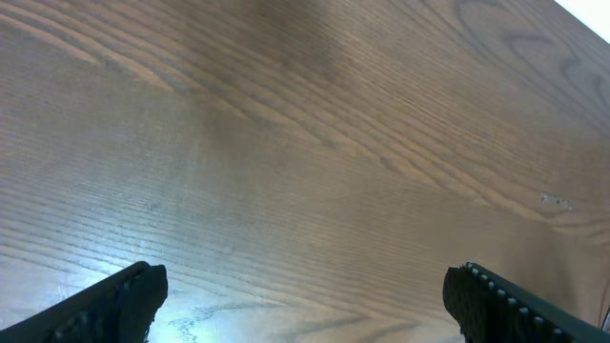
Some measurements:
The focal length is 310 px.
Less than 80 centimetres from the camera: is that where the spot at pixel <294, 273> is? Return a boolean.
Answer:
true
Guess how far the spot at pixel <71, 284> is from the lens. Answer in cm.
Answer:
27 centimetres
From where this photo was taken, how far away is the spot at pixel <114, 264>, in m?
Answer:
0.28 metres
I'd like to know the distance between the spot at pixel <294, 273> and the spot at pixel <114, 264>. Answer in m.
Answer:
0.17 metres
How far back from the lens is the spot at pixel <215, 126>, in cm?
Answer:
31 centimetres
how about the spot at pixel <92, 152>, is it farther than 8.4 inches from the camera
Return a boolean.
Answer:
true
